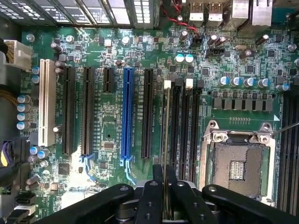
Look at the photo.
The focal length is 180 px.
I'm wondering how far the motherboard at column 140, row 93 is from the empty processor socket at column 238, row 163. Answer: 12.5 centimetres
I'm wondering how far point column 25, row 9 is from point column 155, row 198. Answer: 18.8 centimetres
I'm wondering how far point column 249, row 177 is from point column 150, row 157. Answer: 10.5 centimetres
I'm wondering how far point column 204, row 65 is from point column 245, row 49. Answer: 4.5 centimetres
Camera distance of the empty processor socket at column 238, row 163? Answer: 18.9 centimetres
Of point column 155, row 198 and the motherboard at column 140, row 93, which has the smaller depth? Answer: point column 155, row 198
